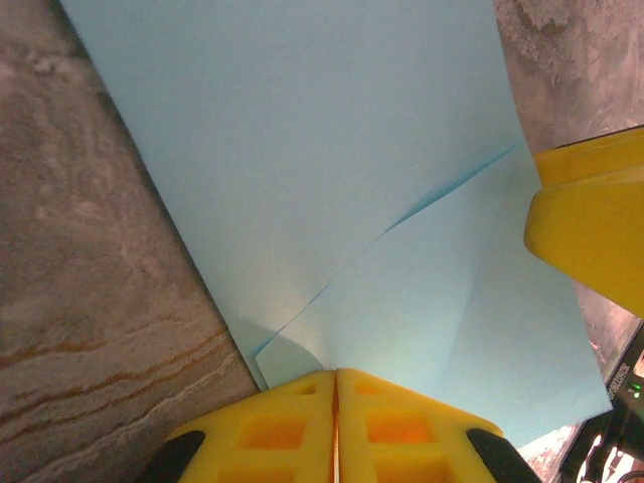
Question: what is distance of point (x=324, y=280) to the camera
Reply in plain English.
Answer: The distance from the camera to point (x=324, y=280) is 8.3 centimetres.

Question: i need the depth for point (x=625, y=134)
Reply in plain English.
Answer: From the lens, point (x=625, y=134) is about 12.2 centimetres away.

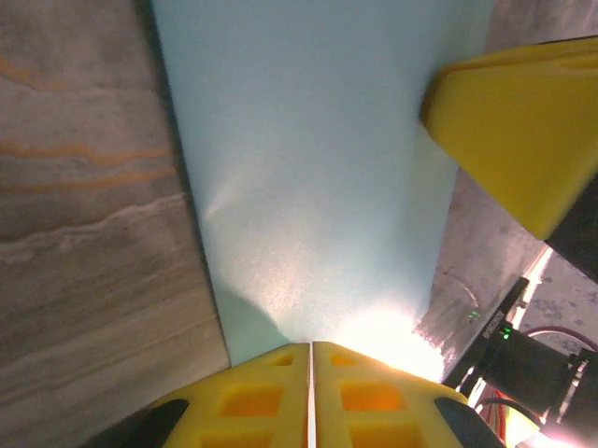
Question: what is distance of point (x=273, y=390) to the camera
Reply in plain English.
Answer: The distance from the camera to point (x=273, y=390) is 7.0 centimetres.

Question: i need the depth for point (x=344, y=75)
Reply in plain English.
Answer: From the lens, point (x=344, y=75) is about 6.7 centimetres away.

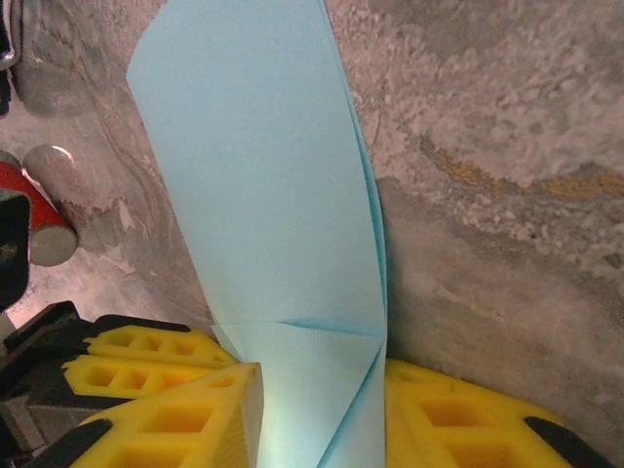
Question: what is distance of point (x=239, y=74) to the camera
Reply in plain English.
Answer: The distance from the camera to point (x=239, y=74) is 10.6 centimetres.

Question: i need the depth for point (x=573, y=309)
Reply in plain English.
Answer: From the lens, point (x=573, y=309) is about 6.0 centimetres away.

